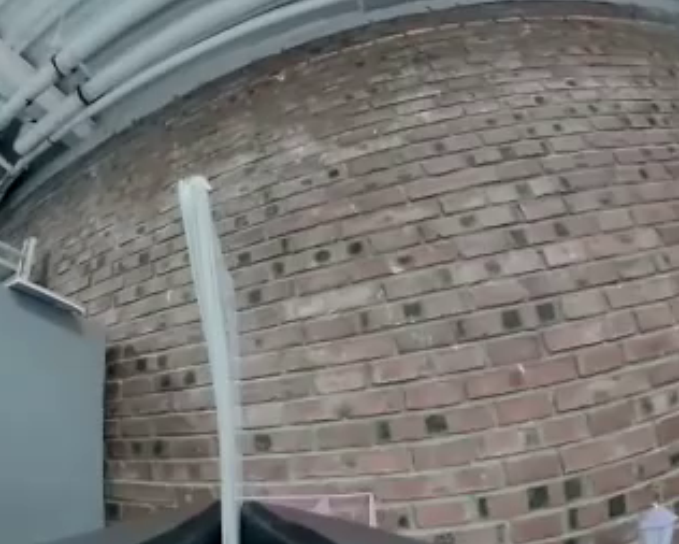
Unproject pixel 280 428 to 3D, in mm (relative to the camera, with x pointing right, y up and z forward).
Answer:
(-116, -339, 643)

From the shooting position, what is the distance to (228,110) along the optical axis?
114.1 cm

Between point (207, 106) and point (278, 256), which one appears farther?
point (207, 106)

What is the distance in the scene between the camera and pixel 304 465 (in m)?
0.604

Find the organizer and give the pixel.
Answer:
(329, 510)

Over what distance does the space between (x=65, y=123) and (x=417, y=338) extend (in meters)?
1.617

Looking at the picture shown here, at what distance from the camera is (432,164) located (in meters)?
0.881

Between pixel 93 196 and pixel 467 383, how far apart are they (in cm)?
146.9

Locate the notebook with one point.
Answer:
(226, 370)

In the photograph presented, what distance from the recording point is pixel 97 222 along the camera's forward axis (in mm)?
1034

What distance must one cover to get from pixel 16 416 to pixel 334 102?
1227mm

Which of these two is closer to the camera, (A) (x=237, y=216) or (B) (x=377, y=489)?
(B) (x=377, y=489)

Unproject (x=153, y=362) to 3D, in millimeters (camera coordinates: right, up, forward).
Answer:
(-494, -236, 749)

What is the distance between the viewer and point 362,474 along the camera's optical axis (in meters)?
0.587

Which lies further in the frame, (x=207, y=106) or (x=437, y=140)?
(x=207, y=106)

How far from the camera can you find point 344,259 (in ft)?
2.616

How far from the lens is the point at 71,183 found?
120.9cm

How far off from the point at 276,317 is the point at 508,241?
566 mm

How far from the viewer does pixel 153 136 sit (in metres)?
1.186
